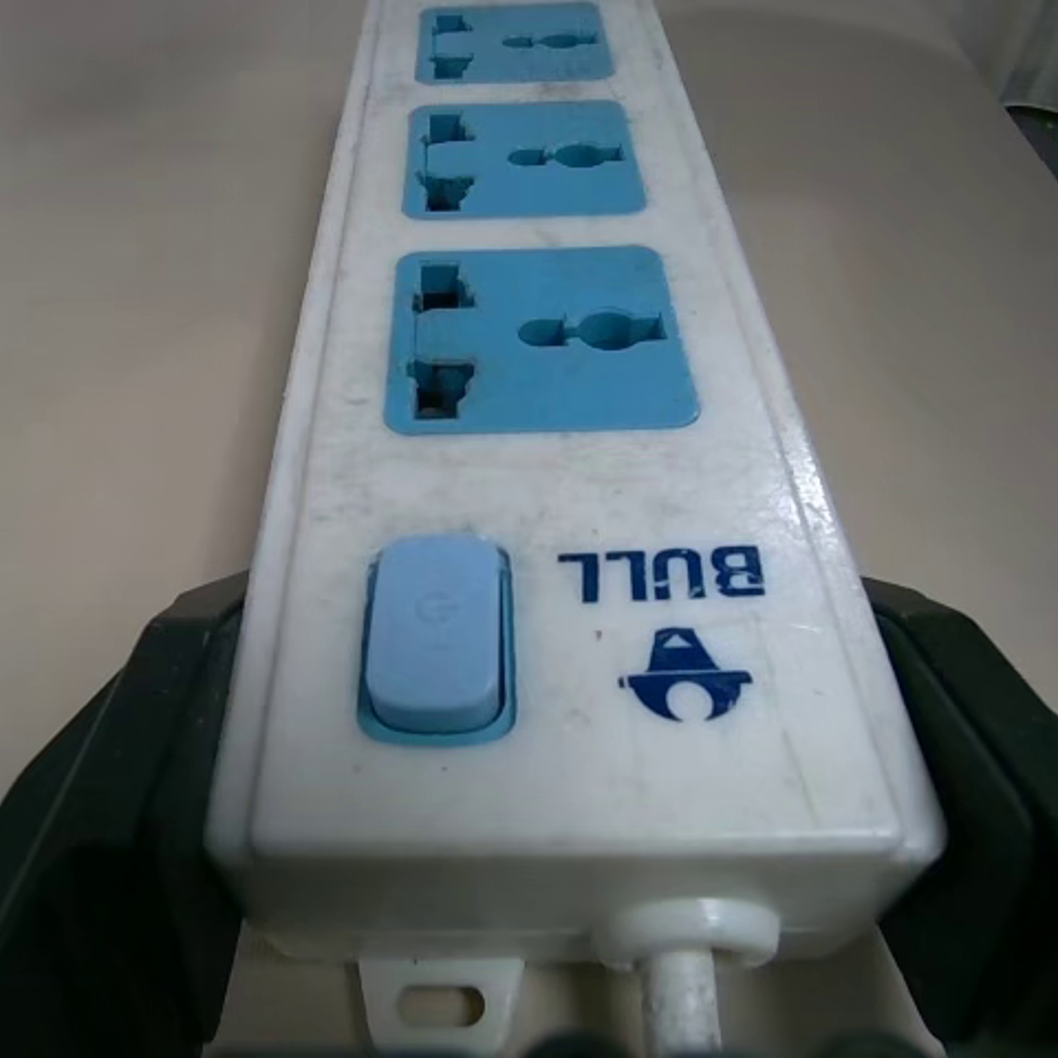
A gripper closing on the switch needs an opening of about 0.4 inches.
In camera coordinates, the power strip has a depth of 2.7 inches.
